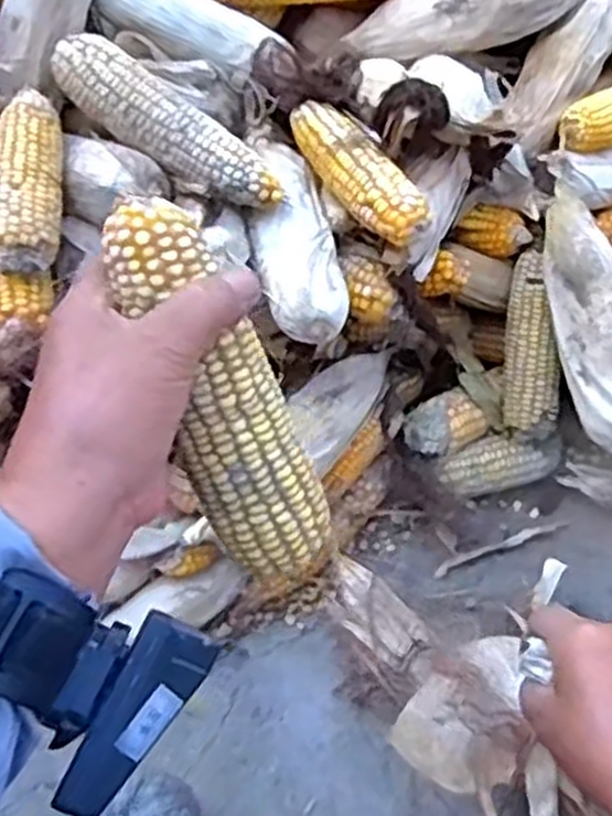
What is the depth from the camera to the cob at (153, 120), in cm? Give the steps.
Edge pixels: (55, 44), (271, 208)
Physical size parallel to the image plane ≈ 18.9 cm
Apparent size = √((271 - 55)² + (208 - 44)²) = 271 px
Focal length ≈ 880 px
Depth = focal length · physical size / apparent size = 880 · 18.9 / 271 = 61.4 cm
